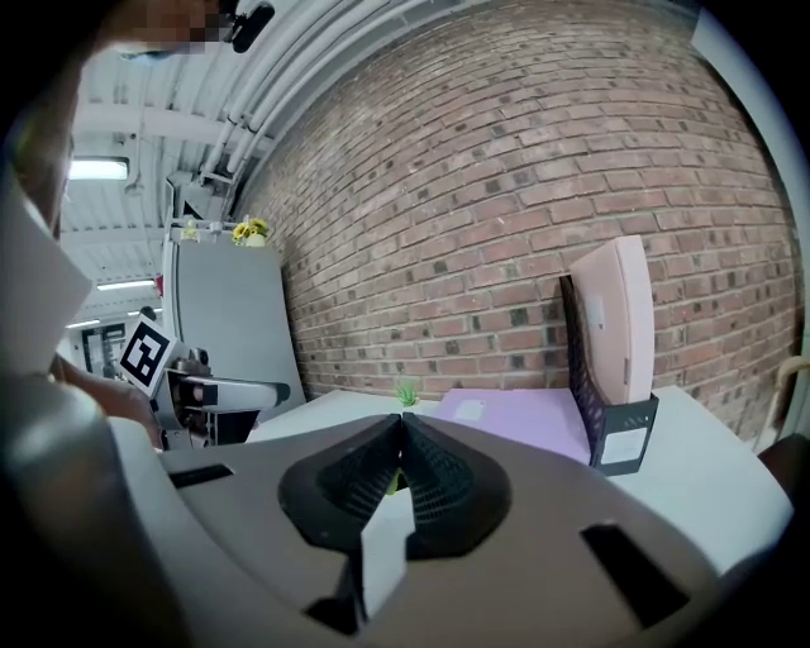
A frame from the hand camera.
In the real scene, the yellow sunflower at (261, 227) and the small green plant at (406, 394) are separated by 1074 millimetres, point to point.
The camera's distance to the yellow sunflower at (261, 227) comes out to 801 millimetres.
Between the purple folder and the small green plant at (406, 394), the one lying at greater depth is the small green plant.
